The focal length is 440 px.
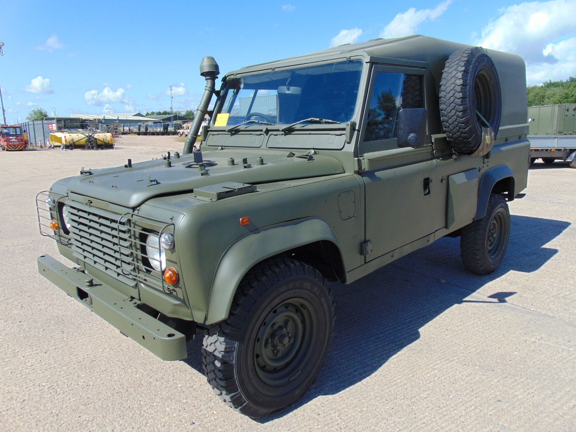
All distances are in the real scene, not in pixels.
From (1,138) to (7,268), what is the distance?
108ft

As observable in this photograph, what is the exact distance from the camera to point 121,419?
2637mm

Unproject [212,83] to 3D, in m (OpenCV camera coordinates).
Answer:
(-0.76, -1.33, 4.39)

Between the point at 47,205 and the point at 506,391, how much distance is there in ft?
12.3

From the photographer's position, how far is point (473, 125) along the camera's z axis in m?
3.76

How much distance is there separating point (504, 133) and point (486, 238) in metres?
1.23

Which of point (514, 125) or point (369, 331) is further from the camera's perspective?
point (514, 125)

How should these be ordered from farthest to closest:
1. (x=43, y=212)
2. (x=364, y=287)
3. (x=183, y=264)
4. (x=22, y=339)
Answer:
(x=43, y=212)
(x=364, y=287)
(x=22, y=339)
(x=183, y=264)

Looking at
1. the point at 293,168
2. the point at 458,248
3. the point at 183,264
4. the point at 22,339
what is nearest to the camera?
the point at 183,264

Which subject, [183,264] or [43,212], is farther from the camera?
[43,212]

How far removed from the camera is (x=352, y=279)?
3129 millimetres

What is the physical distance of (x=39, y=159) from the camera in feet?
75.3

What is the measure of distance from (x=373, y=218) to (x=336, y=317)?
48.3 inches

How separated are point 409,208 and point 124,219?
2.22 metres

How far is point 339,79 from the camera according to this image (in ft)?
11.3

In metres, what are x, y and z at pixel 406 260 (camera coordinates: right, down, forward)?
(1.51, 0.57, 5.56)

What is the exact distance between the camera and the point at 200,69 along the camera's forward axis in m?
4.36

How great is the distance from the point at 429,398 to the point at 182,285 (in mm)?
1750

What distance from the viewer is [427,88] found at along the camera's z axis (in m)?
3.87

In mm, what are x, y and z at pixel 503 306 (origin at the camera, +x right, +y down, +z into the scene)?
(2054, 860, 4164)

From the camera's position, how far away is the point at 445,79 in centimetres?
376

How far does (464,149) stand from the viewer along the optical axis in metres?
3.93

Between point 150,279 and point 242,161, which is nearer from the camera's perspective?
point 150,279
